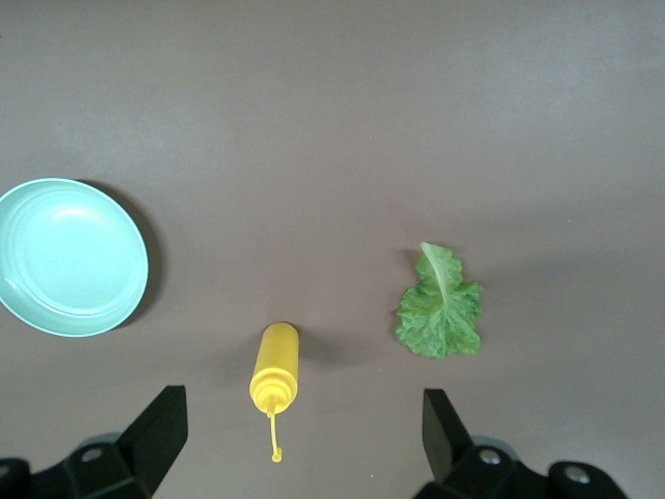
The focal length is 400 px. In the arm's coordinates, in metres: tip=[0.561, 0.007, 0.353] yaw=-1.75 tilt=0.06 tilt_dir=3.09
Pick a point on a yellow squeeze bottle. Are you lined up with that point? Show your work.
Yellow squeeze bottle: pixel (273, 387)
Going straight down, the gripper lands at: (321, 249)
Offset right in the picture ≈ -0.046 m
Offset up in the picture ≈ -0.111 m
Picture right, in the arm's axes = (cos(yaw), sin(yaw)) = (cos(-1.75), sin(-1.75)) = (-0.178, -0.984)
Picture up, in the arm's axes = (-sin(yaw), cos(yaw)) = (0.984, -0.178)
Move = offset right × picture right + offset up × picture up = -0.046 × (-0.178, -0.984) + (-0.111) × (0.984, -0.178) = (-0.101, 0.065) m
New position = tip + move = (0.561, 0.007) + (-0.101, 0.065) = (0.460, 0.072) m
Length of the move = √((-0.101)² + 0.065²) = 0.120 m
Lined up (within 0.02 m)? 0.120 ≥ 0.02, so no
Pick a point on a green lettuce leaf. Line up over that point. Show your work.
Green lettuce leaf: pixel (440, 311)
Going straight down, the gripper lands at: (321, 249)
Offset right in the picture ≈ 0.149 m
Offset up in the picture ≈ -0.078 m
Picture right, in the arm's axes = (cos(yaw), sin(yaw)) = (cos(-1.75), sin(-1.75)) = (-0.178, -0.984)
Picture up, in the arm's axes = (-sin(yaw), cos(yaw)) = (0.984, -0.178)
Move = offset right × picture right + offset up × picture up = 0.149 × (-0.178, -0.984) + (-0.078) × (0.984, -0.178) = (-0.103, -0.133) m
New position = tip + move = (0.561, 0.007) + (-0.103, -0.133) = (0.458, -0.126) m
Length of the move = √((-0.103)² + (-0.133)²) = 0.168 m
Lined up already (within 0.02 m)? 0.168 ≥ 0.02, so no
